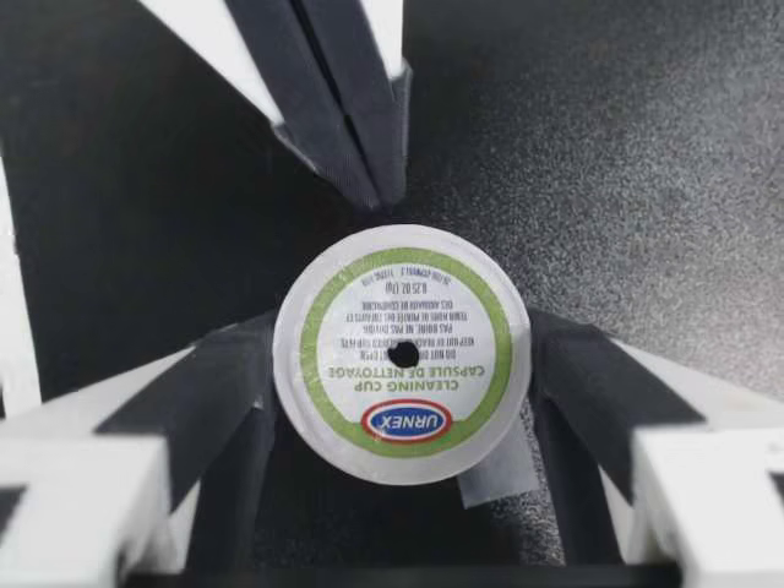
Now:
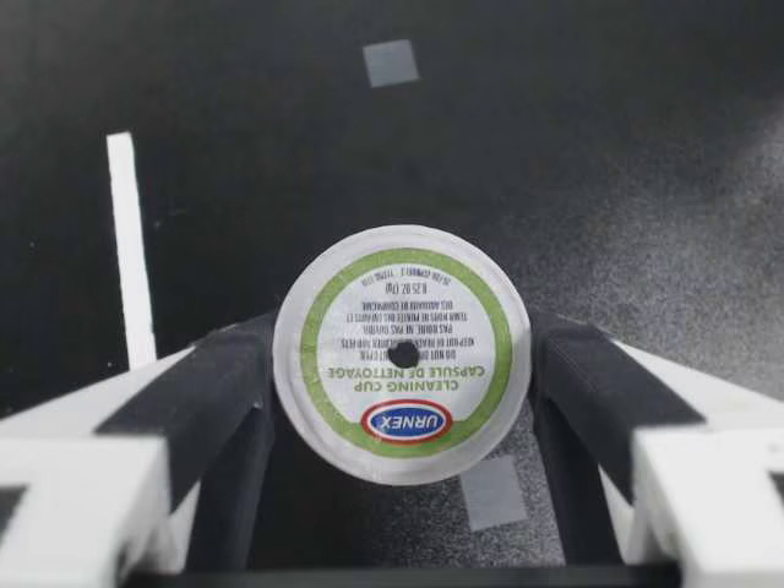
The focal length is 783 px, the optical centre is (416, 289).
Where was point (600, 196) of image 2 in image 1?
[634, 39]
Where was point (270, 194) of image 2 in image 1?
[169, 52]
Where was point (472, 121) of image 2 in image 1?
out of view
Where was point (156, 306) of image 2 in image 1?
[17, 217]
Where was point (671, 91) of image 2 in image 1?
out of view
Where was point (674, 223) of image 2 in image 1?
[737, 73]
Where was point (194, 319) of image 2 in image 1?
[70, 232]
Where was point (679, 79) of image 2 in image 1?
out of view
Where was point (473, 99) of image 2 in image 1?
out of view
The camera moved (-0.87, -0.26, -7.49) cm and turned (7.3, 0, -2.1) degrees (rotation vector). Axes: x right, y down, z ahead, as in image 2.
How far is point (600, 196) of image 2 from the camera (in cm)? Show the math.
Same point in image 1: (634, 39)
Lens distortion: small
Without the rotation = (634, 39) rotated by (-7.3, 0, 2.1) degrees = (634, 153)
Shift in y = 153 - 196 = -43 px
Pixels from centre = 153 - 289 = -136 px
Depth = (focal length · move down - pixels from centre · move ahead) / shift = (783 · (-0.26) - (-136) · (-7.49)) / (-43) = (-203.58 - 1018.64) / (-43) = -1222.22 / (-43) = 28.4 cm
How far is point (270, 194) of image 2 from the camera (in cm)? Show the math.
Same point in image 1: (169, 52)
Lens distortion: small
Without the rotation = (169, 52) rotated by (-7.3, 0, 2.1) degrees = (183, 149)
Shift in x = 183 - 270 = -87 px
Pixels from centre = 183 - 416 = -233 px
Depth = (focal length · move right - pixels from centre · move ahead) / shift = (783 · (-0.87) - (-233) · (-7.49)) / (-87) = (-681.21 - 1745.17) / (-87) = -2426.38 / (-87) = 27.9 cm
